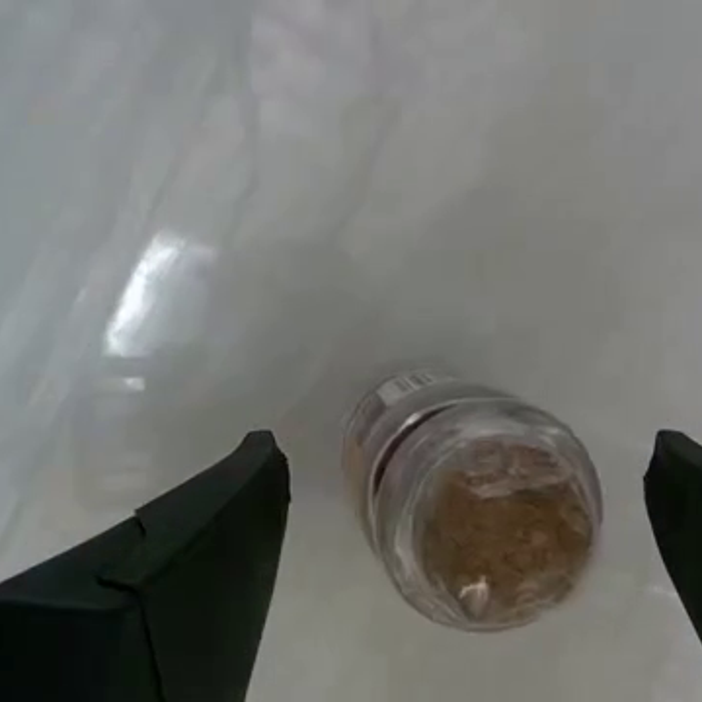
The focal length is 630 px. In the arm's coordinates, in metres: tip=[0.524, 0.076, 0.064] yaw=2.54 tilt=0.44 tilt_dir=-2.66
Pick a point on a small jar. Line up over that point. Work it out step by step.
Small jar: pixel (478, 509)
Where the gripper would land: (465, 467)
Error right in the picture ≈ -0.004 m
Error up in the picture ≈ -0.004 m
Picture right, in the arm's axes = (cos(yaw), sin(yaw)) = (cos(2.54), sin(2.54)) = (-0.824, 0.566)
Picture up, in the arm's axes = (-sin(yaw), cos(yaw)) = (-0.566, -0.824)
Move = error right × picture right + error up × picture up = -0.004 × (-0.824, 0.566) + (-0.004) × (-0.566, -0.824) = (0.006, 0.001) m
Goal = tip + move = (0.524, 0.076) + (0.006, 0.001) = (0.530, 0.077) m
Length of the move = √(0.006² + 0.001²) = 0.006 m
Lined up already (within 0.02 m)? 0.006 < 0.02, so yes
